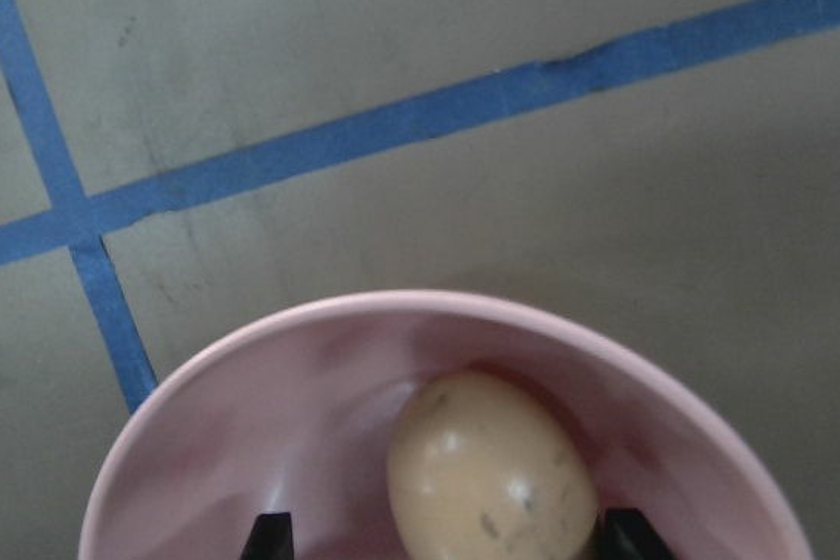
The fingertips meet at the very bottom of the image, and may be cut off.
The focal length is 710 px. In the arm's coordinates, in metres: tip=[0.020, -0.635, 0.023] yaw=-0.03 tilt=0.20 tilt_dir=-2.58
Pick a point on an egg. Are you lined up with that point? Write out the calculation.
Egg: at (496, 502)
Going straight down, the gripper lands at: (445, 544)
Offset right in the picture: about 0.011 m
Offset up in the picture: about 0.021 m
Picture right, in the arm's axes = (cos(yaw), sin(yaw)) = (cos(-0.03), sin(-0.03)) = (1.000, -0.030)
Picture up, in the arm's axes = (-sin(yaw), cos(yaw)) = (0.030, 1.000)
Move = offset right * picture right + offset up * picture up = 0.011 * (1.000, -0.030) + 0.021 * (0.030, 1.000) = (0.012, 0.021) m
Goal = tip + move = (0.020, -0.635) + (0.012, 0.021) = (0.032, -0.614) m
Length of the move = sqrt(0.012^2 + 0.021^2) = 0.024 m
Lined up (within 0.02 m)? 0.024 >= 0.02, so no
